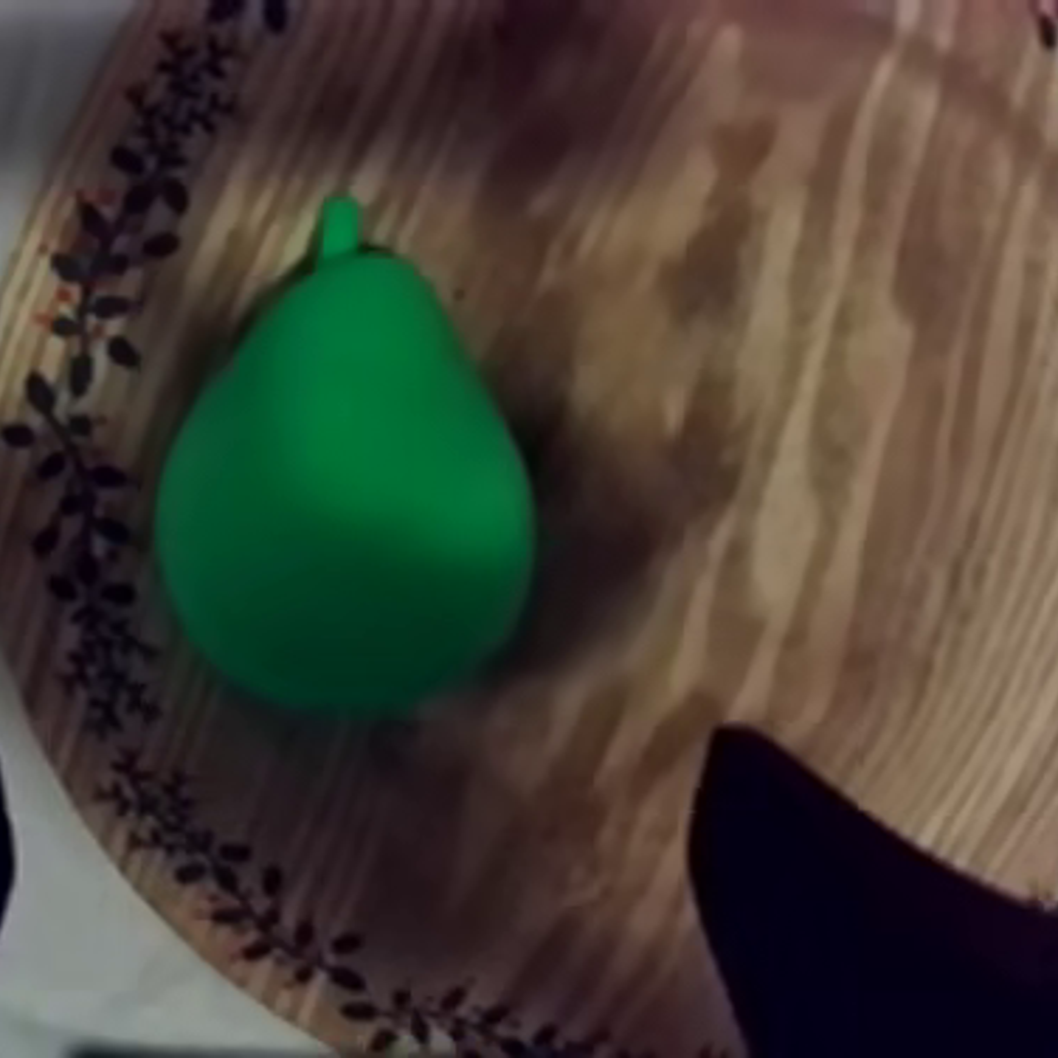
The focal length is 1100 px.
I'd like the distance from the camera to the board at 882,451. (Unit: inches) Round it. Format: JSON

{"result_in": 8}

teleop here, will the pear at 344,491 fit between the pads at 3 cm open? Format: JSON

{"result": false}

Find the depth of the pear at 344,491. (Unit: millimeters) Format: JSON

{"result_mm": 167}

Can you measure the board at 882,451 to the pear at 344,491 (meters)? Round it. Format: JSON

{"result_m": 0.12}

